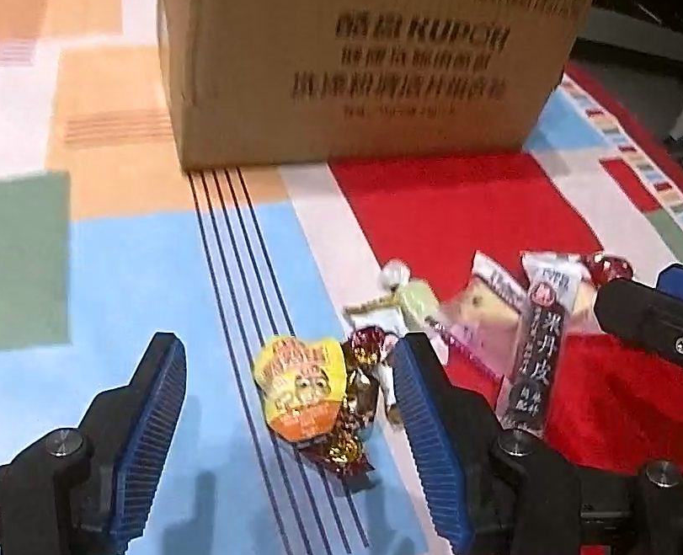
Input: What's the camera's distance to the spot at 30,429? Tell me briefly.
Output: 0.160 m from the camera.
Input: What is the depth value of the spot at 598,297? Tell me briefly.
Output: Somewhere near 0.160 m.
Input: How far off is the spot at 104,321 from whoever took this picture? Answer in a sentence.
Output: It's roughly 0.196 m from the lens.
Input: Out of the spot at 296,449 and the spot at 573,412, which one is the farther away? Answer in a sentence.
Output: My answer is the spot at 573,412.
